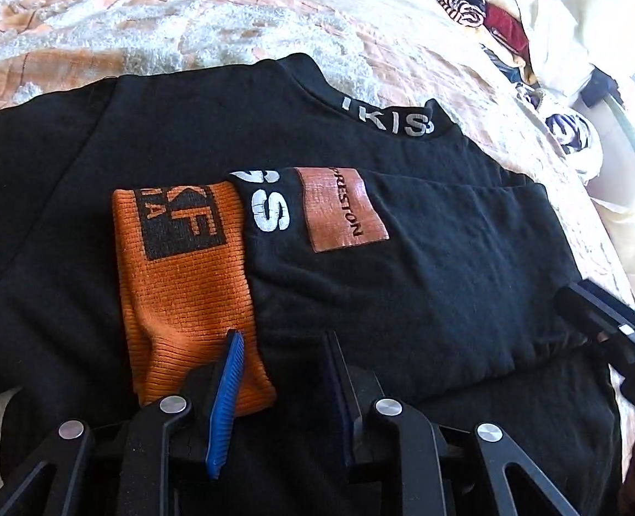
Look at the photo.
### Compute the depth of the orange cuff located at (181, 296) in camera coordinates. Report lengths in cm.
I'd say 11 centimetres.

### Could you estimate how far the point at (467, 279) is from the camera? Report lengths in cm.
Roughly 18 centimetres.

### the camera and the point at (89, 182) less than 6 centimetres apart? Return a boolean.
false

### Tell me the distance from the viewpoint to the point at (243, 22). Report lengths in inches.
10 inches from the camera.

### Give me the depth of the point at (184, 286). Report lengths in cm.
It's 11 centimetres away.

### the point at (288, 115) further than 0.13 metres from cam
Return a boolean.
true

